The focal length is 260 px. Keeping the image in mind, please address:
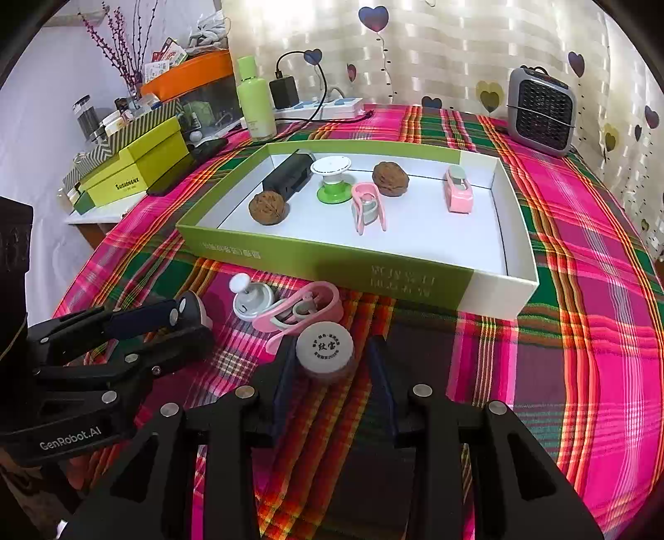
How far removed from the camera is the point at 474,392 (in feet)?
0.335

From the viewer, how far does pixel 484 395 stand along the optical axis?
0.327 feet

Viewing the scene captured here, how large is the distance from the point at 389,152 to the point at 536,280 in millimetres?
174

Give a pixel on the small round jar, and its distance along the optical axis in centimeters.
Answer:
(325,349), 11.2 centimeters

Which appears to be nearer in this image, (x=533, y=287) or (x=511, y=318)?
(x=533, y=287)

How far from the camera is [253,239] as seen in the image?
14.6 centimetres

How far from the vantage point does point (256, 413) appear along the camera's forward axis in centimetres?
7.1

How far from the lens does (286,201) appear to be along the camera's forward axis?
22.3 centimetres

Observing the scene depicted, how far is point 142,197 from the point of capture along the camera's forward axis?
342mm

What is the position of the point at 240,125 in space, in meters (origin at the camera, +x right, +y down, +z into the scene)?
(-0.217, -0.368, 0.508)

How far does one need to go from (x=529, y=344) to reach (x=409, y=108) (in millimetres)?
481

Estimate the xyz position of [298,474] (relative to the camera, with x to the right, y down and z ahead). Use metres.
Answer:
(-0.014, 0.089, 0.091)

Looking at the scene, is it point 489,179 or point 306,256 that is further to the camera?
point 489,179

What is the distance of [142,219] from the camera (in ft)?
0.922

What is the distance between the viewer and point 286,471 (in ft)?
0.302

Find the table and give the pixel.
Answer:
[580, 291]

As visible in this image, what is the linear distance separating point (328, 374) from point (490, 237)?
150 mm

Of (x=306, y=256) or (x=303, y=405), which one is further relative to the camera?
(x=306, y=256)

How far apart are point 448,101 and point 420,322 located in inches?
20.69
